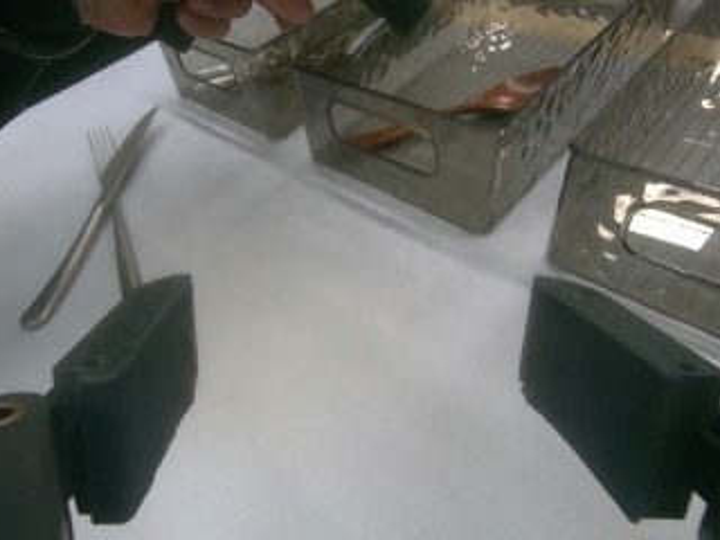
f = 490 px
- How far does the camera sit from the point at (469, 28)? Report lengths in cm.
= 46.6
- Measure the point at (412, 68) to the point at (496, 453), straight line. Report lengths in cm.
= 32.3
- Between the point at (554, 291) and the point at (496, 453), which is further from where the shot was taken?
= point at (496, 453)
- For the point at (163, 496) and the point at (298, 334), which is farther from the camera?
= point at (298, 334)
